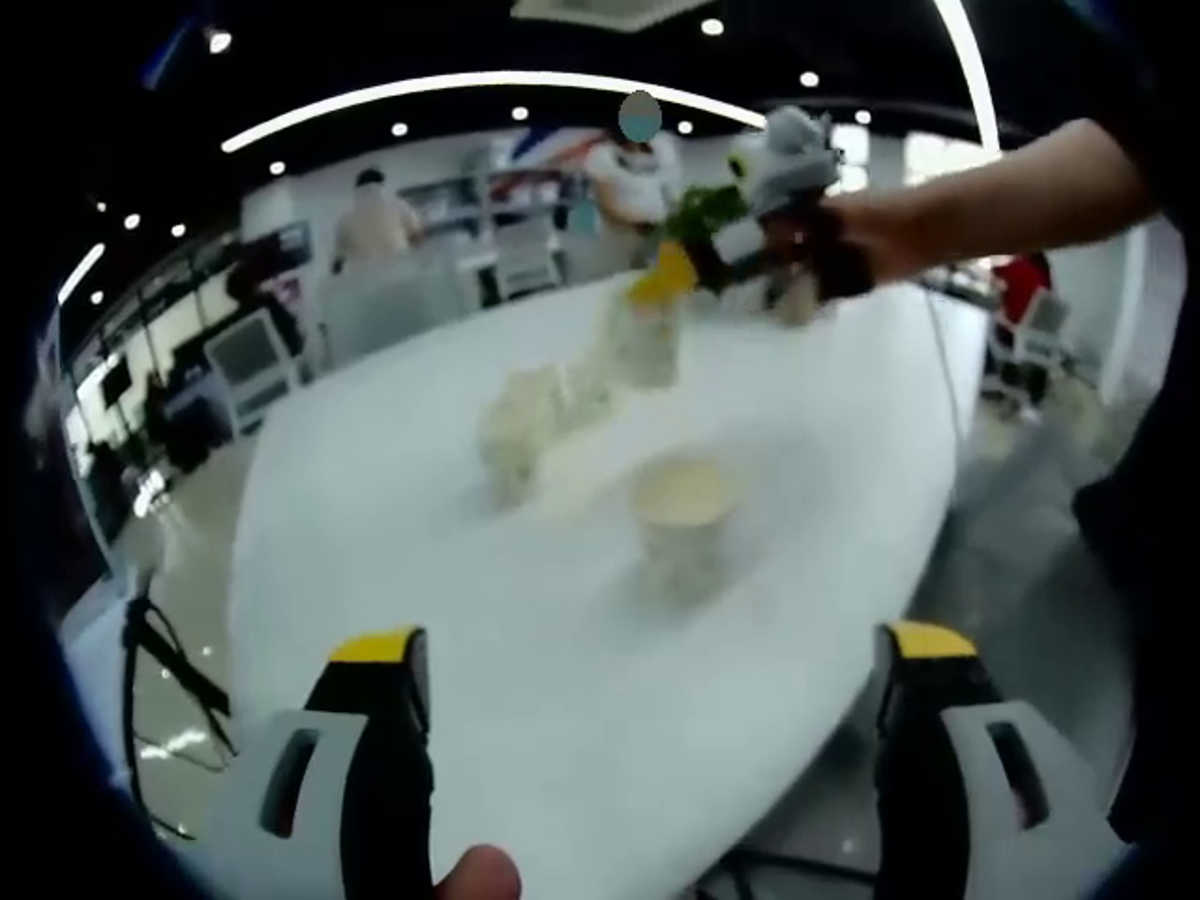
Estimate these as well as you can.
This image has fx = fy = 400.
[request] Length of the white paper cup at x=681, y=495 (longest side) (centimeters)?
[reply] 10.7 cm.
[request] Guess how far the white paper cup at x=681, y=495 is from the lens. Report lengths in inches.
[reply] 10.3 in.
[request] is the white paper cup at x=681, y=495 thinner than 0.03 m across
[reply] No.
